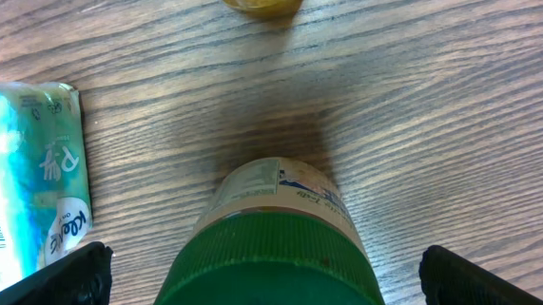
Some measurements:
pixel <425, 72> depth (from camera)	5.4 in
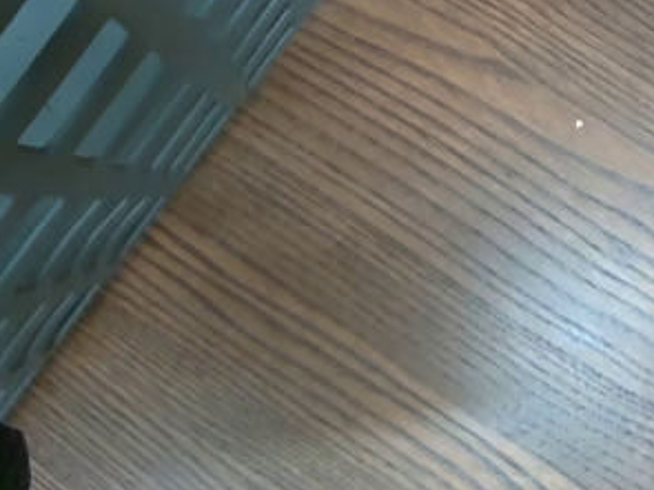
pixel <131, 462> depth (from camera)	11.5 in
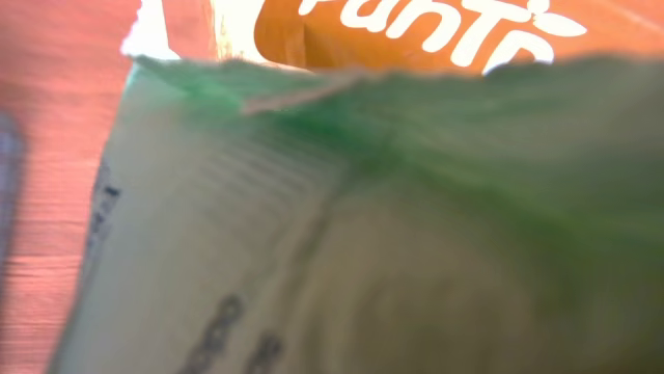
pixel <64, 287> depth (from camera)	14.9 in
